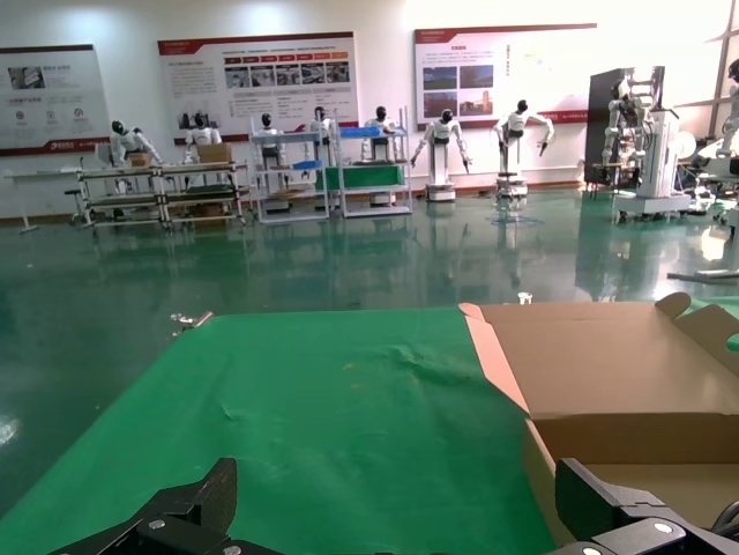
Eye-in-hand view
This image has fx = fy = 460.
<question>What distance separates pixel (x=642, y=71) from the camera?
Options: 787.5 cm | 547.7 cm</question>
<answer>547.7 cm</answer>
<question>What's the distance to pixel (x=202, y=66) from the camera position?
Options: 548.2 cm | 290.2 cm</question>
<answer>548.2 cm</answer>
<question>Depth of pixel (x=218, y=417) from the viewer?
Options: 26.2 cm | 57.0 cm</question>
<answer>57.0 cm</answer>
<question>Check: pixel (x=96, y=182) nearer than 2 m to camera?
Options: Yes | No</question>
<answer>No</answer>
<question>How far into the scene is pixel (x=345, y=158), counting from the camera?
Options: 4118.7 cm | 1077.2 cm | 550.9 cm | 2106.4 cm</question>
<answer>550.9 cm</answer>
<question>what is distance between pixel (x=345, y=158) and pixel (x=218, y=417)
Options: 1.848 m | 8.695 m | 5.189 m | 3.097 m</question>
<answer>5.189 m</answer>
